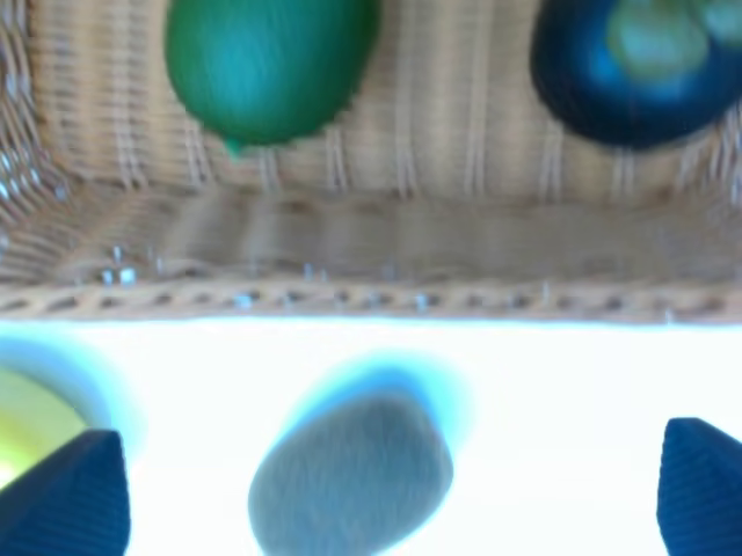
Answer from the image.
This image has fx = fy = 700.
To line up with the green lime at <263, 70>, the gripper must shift left.
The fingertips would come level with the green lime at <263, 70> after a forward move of 0.098 meters.
